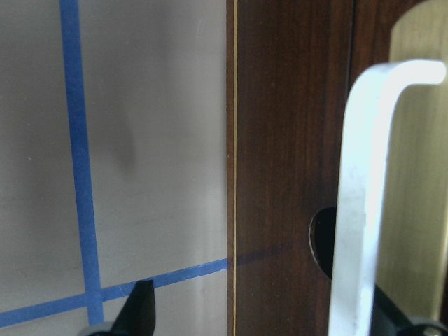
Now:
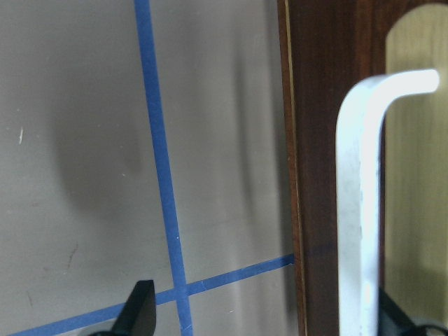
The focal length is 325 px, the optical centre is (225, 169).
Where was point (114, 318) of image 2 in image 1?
[8, 326]
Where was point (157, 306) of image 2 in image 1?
[64, 313]
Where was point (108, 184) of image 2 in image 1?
[8, 168]
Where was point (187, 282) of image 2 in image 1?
[101, 286]
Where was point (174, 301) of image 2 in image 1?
[85, 307]
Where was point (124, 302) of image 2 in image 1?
[21, 307]
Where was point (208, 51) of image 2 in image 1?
[143, 28]
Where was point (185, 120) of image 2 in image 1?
[111, 103]
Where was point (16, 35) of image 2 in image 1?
out of view
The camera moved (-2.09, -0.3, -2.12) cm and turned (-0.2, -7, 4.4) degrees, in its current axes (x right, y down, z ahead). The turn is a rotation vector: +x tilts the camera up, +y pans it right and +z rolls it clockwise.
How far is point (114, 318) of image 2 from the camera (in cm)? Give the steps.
In image 1: (8, 326)
Lens distortion: small
Corrected for the turn = (8, 326) rotated by (0.2, 7, -4.4) degrees = (73, 328)
Parallax in x = 73 - 114 = -41 px
Pixels from centre = 73 - 225 = -152 px
Depth = (focal length * move right - pixels from centre * move ahead) / parallax = (325 * (-2.09) - (-152) * (-2.12)) / (-41) = (-679.25 - 322.24) / (-41) = -1001.49 / (-41) = 24.4 cm
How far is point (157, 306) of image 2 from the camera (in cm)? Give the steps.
In image 1: (64, 313)
Lens distortion: small
Corrected for the turn = (64, 313) rotated by (0.2, 7, -4.4) degrees = (122, 315)
Parallax in x = 122 - 157 = -35 px
Pixels from centre = 122 - 225 = -103 px
Depth = (focal length * move right - pixels from centre * move ahead) / parallax = (325 * (-2.09) - (-103) * (-2.12)) / (-35) = (-679.25 - 218.36) / (-35) = -897.61 / (-35) = 25.6 cm
